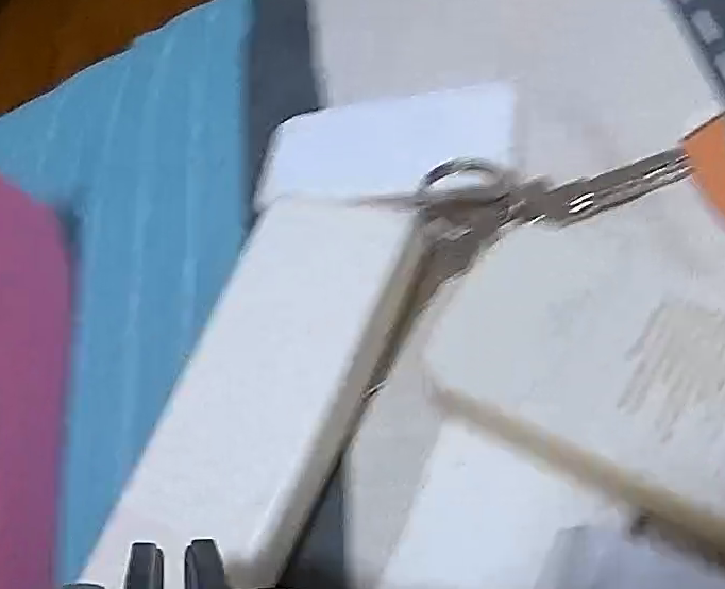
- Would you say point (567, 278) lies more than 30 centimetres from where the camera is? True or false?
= false
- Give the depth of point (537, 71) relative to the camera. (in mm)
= 229
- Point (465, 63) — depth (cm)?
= 24.4
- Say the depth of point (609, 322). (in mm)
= 165
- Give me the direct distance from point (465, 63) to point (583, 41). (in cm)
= 3.9
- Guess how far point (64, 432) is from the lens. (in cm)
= 24.4
